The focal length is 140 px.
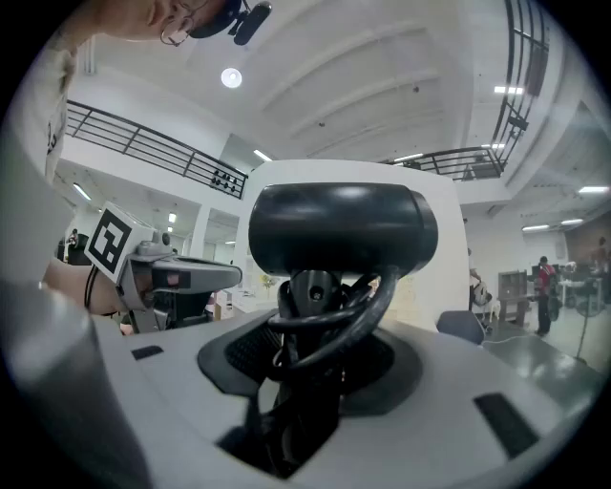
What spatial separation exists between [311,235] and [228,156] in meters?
5.36

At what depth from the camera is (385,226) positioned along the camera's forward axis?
81 mm

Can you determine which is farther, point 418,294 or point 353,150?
point 353,150

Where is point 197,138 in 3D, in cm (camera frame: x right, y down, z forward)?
(-311.2, -291.6, 294.6)

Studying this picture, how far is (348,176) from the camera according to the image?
5.625 feet

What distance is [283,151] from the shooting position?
483.5 cm

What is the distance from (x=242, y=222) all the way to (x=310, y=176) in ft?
7.08

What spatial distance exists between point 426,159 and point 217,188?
500.0 cm

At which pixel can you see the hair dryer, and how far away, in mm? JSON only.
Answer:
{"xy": [342, 230], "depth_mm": 85}

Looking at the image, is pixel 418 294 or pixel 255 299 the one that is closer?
pixel 418 294

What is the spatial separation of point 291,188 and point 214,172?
441.1 centimetres

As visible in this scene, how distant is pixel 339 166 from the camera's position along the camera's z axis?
185.1 cm

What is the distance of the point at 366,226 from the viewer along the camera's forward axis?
0.08 m

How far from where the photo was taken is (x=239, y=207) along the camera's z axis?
360.0cm

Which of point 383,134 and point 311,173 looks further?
point 383,134

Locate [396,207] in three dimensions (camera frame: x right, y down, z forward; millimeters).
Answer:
(57, -22, 83)

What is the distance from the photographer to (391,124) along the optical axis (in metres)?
3.49

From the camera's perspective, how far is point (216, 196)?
3.15 meters
